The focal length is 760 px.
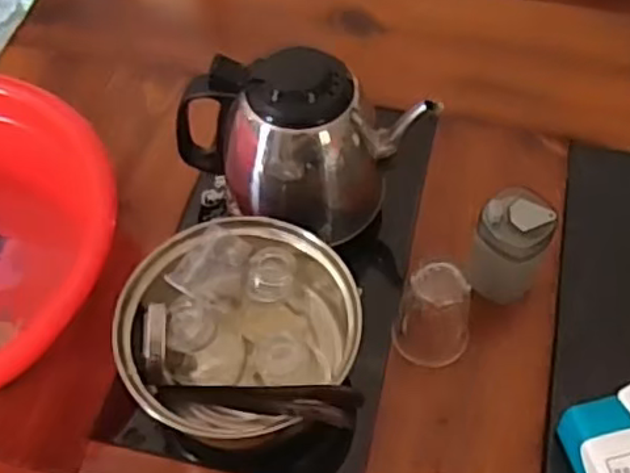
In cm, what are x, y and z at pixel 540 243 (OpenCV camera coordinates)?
(16.6, 0.5, 55.7)

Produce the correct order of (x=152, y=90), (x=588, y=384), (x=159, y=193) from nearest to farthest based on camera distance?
(x=588, y=384) → (x=159, y=193) → (x=152, y=90)

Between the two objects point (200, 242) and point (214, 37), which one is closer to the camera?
point (200, 242)

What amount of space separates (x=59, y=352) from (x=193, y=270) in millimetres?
140

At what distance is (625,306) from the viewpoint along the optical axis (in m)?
0.602

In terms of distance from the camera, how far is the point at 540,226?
551mm

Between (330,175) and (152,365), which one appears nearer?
(152,365)

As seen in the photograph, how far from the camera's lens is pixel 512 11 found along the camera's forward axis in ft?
2.556

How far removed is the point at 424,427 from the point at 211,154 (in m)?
0.281

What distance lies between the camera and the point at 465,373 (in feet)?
1.896

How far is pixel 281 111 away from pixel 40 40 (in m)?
0.378

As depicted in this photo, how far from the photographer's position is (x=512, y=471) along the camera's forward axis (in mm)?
534

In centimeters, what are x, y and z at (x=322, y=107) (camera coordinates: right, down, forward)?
(0.5, -9.4, 56.0)

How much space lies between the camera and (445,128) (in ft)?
2.389

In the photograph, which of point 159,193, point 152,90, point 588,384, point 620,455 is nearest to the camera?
point 620,455

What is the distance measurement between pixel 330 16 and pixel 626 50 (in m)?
0.302

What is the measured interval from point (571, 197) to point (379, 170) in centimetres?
18.6

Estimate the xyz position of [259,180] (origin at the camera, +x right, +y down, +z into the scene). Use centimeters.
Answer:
(-4.4, -4.4, 60.1)

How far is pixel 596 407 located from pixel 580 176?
24.5cm

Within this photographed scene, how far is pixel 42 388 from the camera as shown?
57.9 cm

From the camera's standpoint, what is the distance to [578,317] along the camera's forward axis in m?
0.604

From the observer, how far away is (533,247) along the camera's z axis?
559 mm

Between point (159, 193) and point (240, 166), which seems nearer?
point (240, 166)
